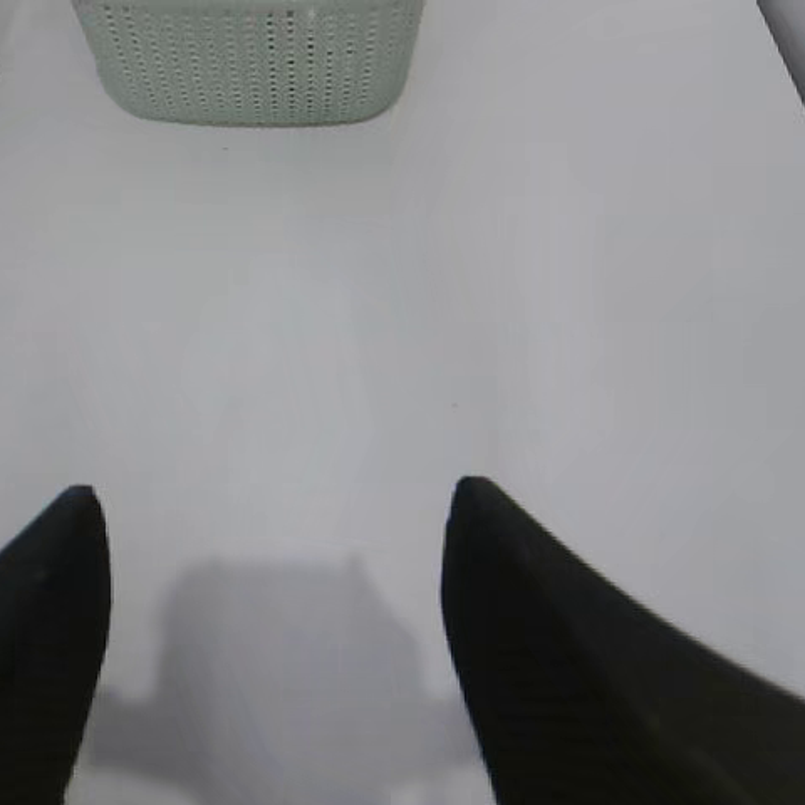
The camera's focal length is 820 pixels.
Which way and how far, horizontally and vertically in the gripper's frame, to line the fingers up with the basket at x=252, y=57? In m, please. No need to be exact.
Left by 0.01 metres / up by 0.04 metres.
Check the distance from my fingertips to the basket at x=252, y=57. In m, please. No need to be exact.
0.41 metres.
